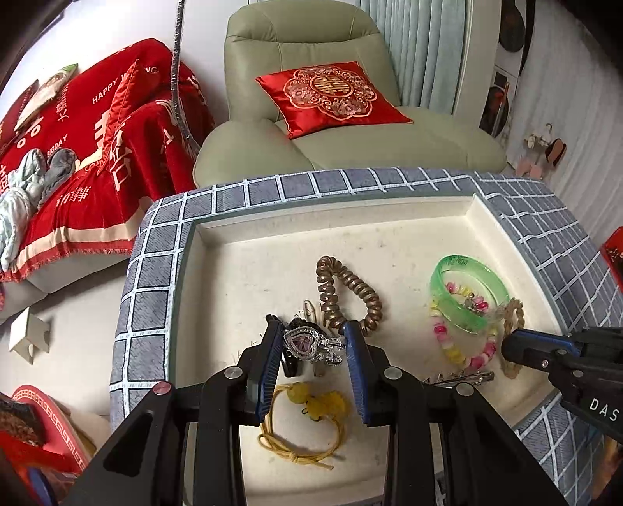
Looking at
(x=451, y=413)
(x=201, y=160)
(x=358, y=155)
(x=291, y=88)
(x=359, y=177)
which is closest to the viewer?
(x=451, y=413)

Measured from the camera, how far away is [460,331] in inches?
5.98

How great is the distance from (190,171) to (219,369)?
1.965 feet

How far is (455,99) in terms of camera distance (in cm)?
78.6

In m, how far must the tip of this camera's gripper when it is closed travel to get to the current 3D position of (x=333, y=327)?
0.024

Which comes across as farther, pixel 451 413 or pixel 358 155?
pixel 358 155

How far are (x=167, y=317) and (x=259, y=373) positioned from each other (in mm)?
132

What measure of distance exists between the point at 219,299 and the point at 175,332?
5.2 centimetres

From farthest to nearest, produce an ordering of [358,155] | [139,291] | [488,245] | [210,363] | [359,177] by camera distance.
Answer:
1. [358,155]
2. [359,177]
3. [488,245]
4. [139,291]
5. [210,363]

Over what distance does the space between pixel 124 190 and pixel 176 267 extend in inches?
20.34

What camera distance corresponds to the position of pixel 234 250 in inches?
8.06

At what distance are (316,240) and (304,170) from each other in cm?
29.7

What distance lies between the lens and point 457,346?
144 millimetres

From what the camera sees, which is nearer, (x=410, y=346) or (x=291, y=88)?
(x=410, y=346)

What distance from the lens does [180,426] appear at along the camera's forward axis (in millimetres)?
59

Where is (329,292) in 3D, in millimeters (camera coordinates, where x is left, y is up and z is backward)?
(-10, -17, -154)

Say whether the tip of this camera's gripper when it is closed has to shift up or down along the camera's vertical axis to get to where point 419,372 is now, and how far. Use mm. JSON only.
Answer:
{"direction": "down", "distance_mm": 36}

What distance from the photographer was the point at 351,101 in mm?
619

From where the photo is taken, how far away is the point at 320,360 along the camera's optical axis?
13.7cm

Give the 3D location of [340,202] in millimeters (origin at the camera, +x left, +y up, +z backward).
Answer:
(-23, 54, -201)

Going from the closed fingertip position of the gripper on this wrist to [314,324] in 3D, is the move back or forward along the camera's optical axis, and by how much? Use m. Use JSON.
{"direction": "forward", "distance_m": 0.020}

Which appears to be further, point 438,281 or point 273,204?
point 273,204

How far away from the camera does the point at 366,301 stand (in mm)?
160

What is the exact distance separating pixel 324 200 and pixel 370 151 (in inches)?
16.09

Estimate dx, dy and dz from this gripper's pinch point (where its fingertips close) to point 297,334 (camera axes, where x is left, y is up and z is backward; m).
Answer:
(0.010, -0.006, -0.007)

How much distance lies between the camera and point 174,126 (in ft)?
1.612

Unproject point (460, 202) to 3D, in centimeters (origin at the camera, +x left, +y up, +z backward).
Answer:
(-15.7, 6.9, -22.0)
